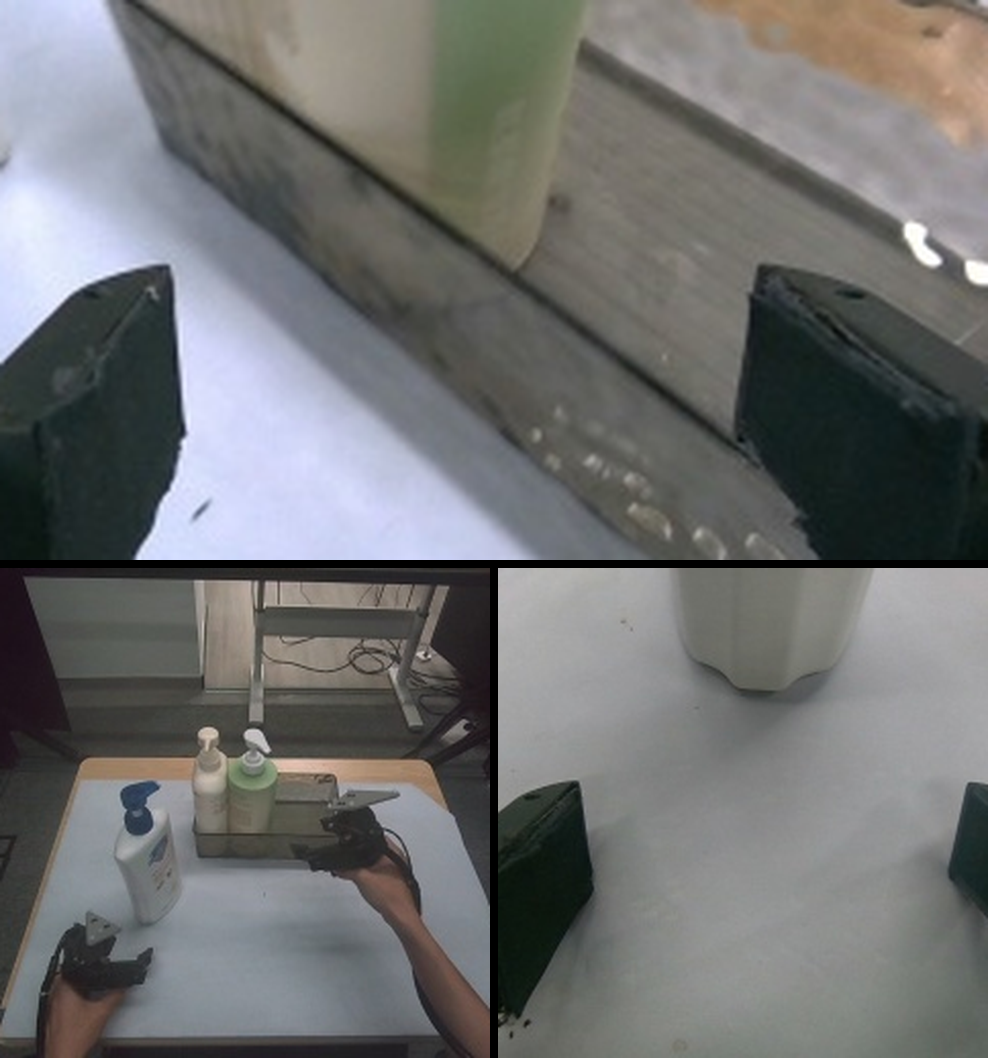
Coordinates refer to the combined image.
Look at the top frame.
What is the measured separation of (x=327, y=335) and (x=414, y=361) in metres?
0.028

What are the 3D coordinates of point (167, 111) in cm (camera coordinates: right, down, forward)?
(-10.6, -5.5, 25.7)

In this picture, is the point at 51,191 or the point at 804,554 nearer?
the point at 804,554

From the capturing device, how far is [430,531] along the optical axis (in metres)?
0.219

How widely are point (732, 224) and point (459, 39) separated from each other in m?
0.147

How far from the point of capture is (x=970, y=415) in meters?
0.072

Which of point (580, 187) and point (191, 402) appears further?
point (580, 187)

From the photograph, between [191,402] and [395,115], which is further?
[191,402]

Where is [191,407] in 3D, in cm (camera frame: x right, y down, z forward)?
(-8.9, 3.7, 23.2)

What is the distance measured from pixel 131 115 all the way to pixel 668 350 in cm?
20.8

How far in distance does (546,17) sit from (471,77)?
2.0cm

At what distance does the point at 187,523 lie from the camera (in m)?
0.214

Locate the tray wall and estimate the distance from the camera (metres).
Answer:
[645,441], 0.177 metres

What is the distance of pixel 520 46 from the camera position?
17.6 centimetres

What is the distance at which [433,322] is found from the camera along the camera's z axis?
216 mm

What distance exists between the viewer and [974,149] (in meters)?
0.258

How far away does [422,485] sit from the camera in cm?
22.5

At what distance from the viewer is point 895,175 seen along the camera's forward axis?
0.916ft
